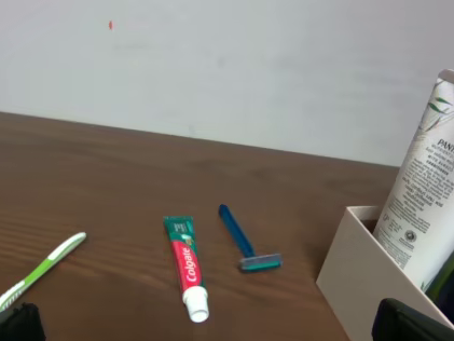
- TCP approach offset of the toothbrush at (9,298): 15 cm
- the toothbrush horizontal side vs hand: Left
